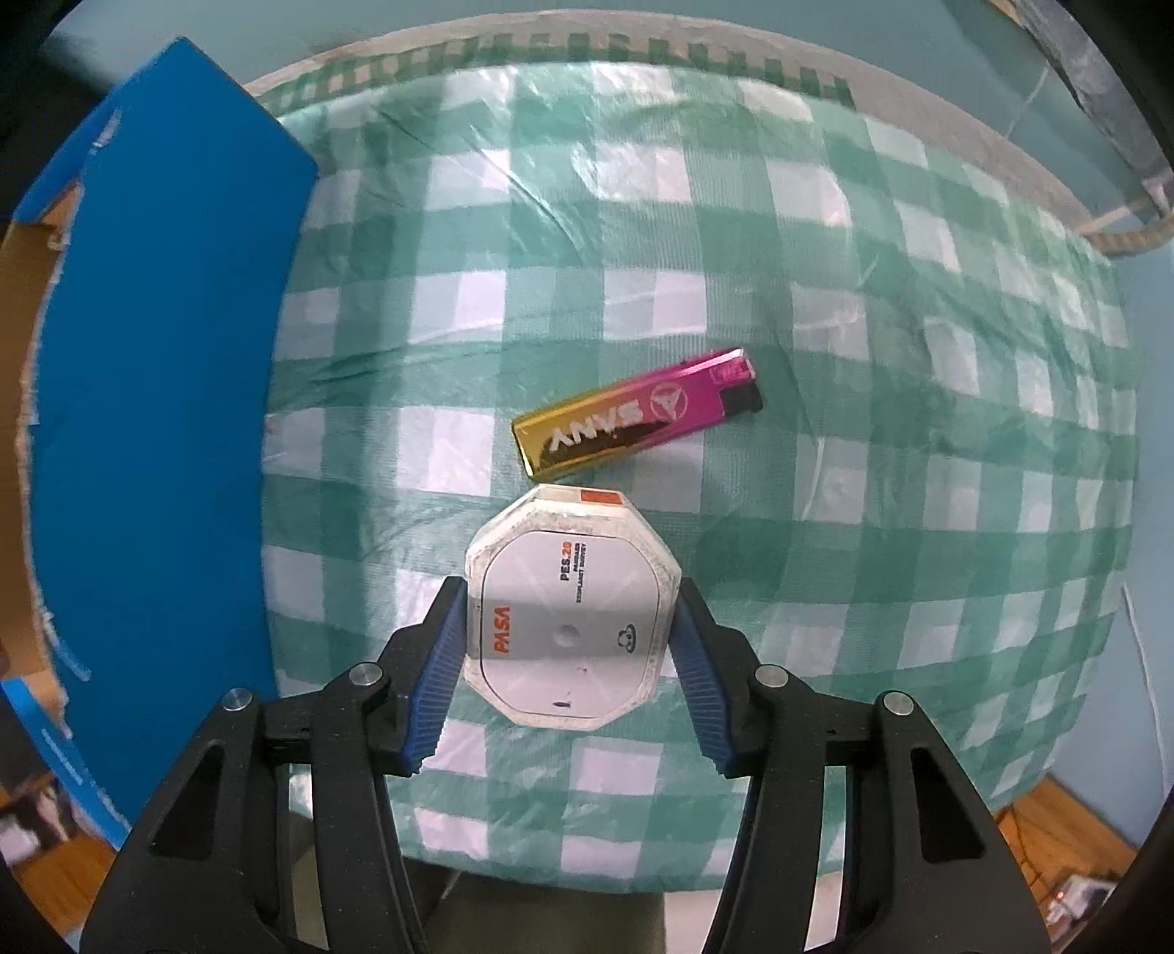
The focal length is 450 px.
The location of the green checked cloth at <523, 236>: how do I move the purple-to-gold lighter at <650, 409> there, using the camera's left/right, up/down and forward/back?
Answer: left 4.1 centimeters, then up 6.7 centimeters, then forward 1.3 centimeters
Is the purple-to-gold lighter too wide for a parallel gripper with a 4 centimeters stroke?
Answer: no
